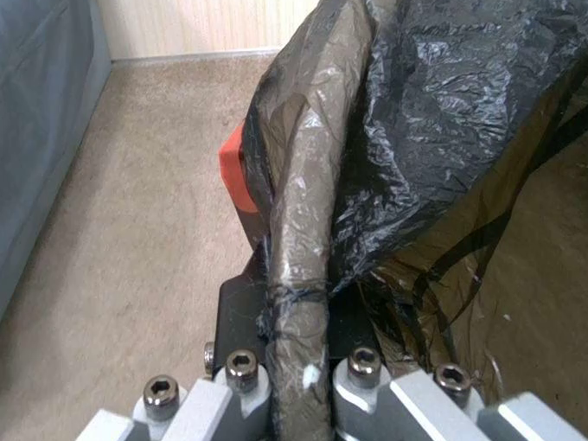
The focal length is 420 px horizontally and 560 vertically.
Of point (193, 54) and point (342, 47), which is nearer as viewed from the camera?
point (342, 47)

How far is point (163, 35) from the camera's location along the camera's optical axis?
0.999 metres

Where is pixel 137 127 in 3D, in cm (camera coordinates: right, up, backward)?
(-33.9, 15.1, -88.3)

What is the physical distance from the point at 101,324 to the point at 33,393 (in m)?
0.115

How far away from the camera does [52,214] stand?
744 mm

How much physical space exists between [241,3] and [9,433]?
78.4 centimetres

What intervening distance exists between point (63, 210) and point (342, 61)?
76.9 cm

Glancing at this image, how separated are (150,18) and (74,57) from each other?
280mm

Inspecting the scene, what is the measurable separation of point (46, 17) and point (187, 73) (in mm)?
375

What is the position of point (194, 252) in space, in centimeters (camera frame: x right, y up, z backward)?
(-16.6, -4.0, -69.3)

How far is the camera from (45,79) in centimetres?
63.9

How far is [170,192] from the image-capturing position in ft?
2.527

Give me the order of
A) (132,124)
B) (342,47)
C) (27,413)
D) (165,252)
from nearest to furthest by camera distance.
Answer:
(342,47), (27,413), (165,252), (132,124)

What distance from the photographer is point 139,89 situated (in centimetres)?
96.3

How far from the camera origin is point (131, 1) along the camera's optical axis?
948mm

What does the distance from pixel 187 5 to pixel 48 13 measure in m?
0.359

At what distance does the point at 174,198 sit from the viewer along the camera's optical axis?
761 millimetres

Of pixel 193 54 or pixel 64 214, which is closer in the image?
pixel 64 214

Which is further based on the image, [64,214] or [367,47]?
[64,214]

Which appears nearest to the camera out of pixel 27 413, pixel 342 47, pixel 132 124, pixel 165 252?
pixel 342 47

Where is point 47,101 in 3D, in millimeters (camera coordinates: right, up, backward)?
(-398, 145, -644)

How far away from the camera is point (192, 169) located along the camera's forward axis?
80.6cm

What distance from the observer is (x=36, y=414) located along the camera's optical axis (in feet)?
1.766
